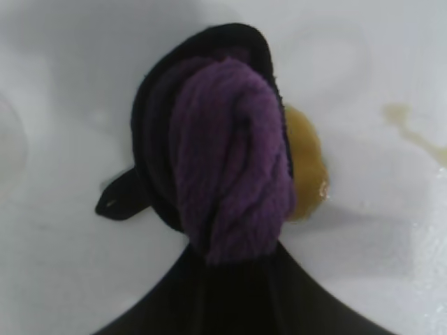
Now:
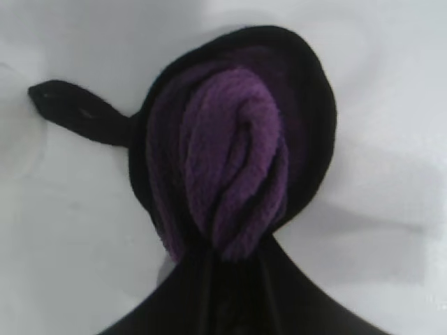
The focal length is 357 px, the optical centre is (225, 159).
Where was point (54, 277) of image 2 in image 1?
out of view
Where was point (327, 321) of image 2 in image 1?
on the gripper
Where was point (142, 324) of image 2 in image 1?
on the gripper
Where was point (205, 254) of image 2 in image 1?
on the gripper
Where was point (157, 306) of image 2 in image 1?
on the gripper
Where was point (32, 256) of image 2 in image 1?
out of view
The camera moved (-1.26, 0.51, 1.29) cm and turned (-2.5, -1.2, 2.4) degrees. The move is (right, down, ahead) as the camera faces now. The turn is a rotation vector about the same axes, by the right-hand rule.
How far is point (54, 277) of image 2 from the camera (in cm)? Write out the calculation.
In image 1: out of view, so can't triangulate
Estimated depth ≈ 16.9 cm
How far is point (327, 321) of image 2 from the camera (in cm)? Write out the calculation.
In image 1: it moves with the camera, so can't triangulate
Estimated depth ≈ 6.6 cm
